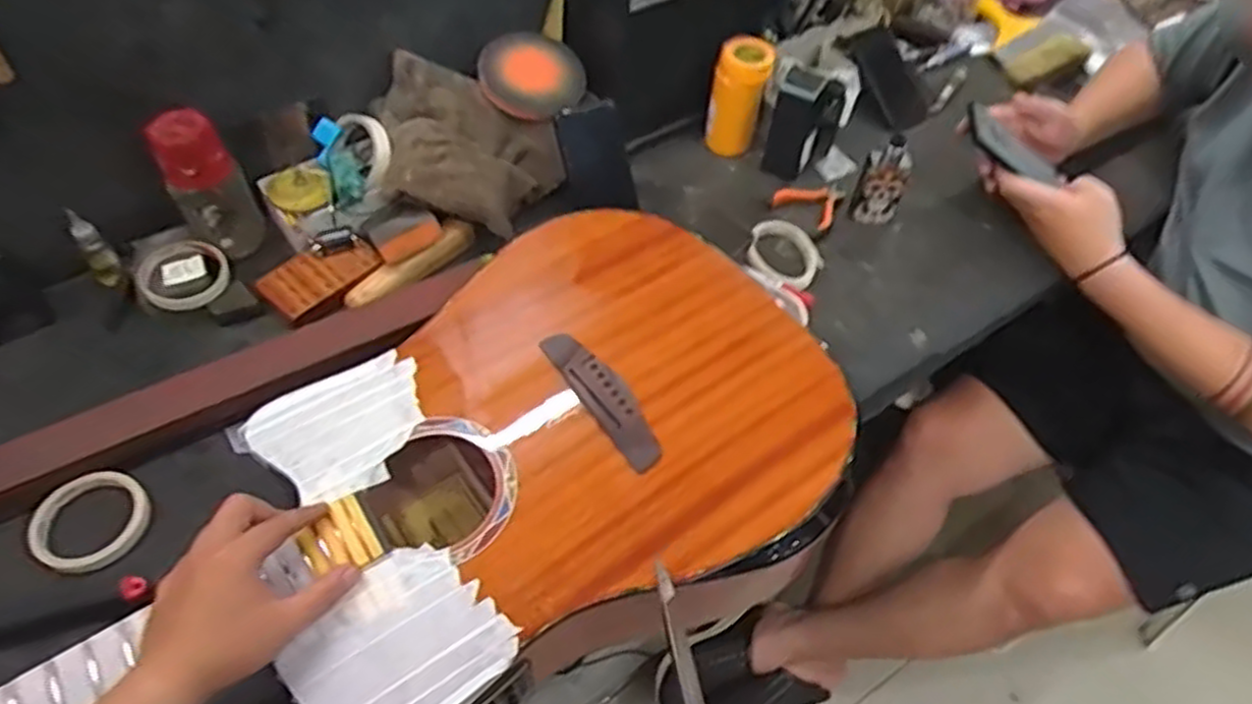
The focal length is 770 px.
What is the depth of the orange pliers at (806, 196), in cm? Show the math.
Opposite edges: (774, 192), (832, 223)
Actual span across the line of sight ≈ 8.4 cm
Apparent span = √((832 - 774)² + (223 - 192)²) = 66 px
Depth = focal length · actual span / apparent span = 770 · 8.4 / 66 = 98.0 cm
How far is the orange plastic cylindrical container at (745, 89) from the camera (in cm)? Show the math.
Opposite edges: (755, 36), (718, 156)
Actual span across the line of sight ≈ 16.3 cm
Apparent span = √((755 - 718)² + (156 - 36)²) = 126 px
Depth = focal length · actual span / apparent span = 770 · 16.3 / 126 = 99.6 cm
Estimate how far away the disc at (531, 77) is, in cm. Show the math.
Opposite edges: (477, 75), (586, 75)
Actual span across the line of sight ≈ 12.9 cm
Apparent span = 586 - 477 = 109 px
Depth = focal length · actual span / apparent span = 770 · 12.9 / 109 = 91.1 cm
